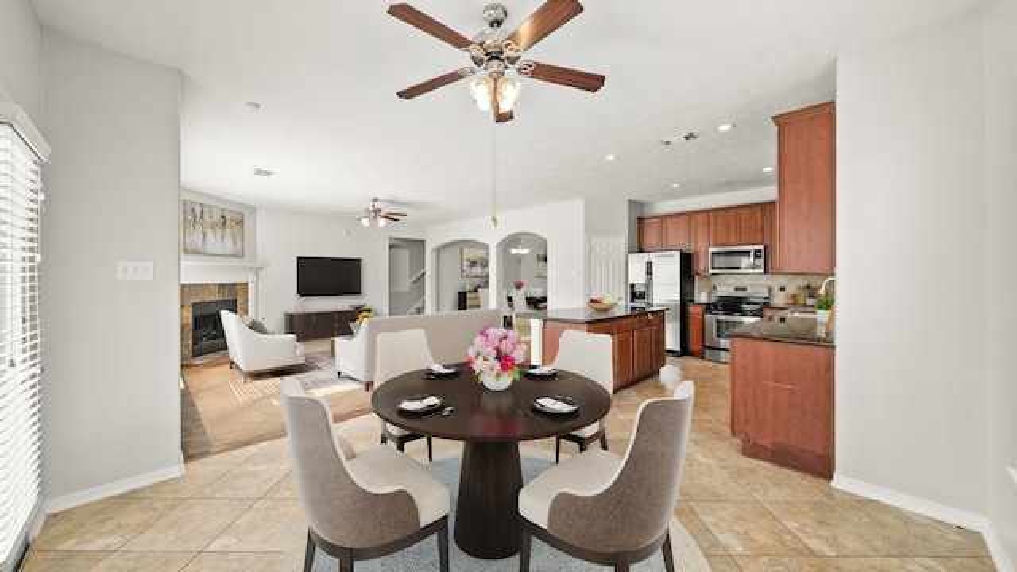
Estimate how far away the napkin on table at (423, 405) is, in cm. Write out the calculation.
Edge pixels: (398, 408), (442, 401)
Physical size ≈ 19.2 cm
Size in the image = √((442 − 398)² + (408 − 401)²) = 45 px
Focal length ≈ 400 px
Distance from the camera = focal length × physical size ÷ size in the image = 400 × 19.2 ÷ 45 = 170.7 cm
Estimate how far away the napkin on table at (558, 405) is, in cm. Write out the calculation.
Edge pixels: (534, 401), (576, 410)
Physical size ≈ 18.3 cm
Size in the image = √((576 − 534)² + (410 − 401)²) = 43 px
Distance from the camera = focal length × physical size ÷ size in the image = 400 × 18.3 ÷ 43 = 170.2 cm
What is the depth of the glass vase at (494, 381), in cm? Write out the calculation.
Edge pixels: (479, 381), (514, 380)
Physical size ≈ 16.9 cm
Size in the image = √((514 − 479)² + (381 − 380)²) = 35 px
Distance from the camera = focal length × physical size ÷ size in the image = 400 × 16.9 ÷ 35 = 193.1 cm
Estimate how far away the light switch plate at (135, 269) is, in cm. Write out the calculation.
Edge pixels: (116, 270), (153, 270)
Physical size ≈ 22.4 cm
Size in the image = 153 − 116 = 37 px
Distance from the camera = focal length × physical size ÷ size in the image = 400 × 22.4 ÷ 37 = 242.2 cm
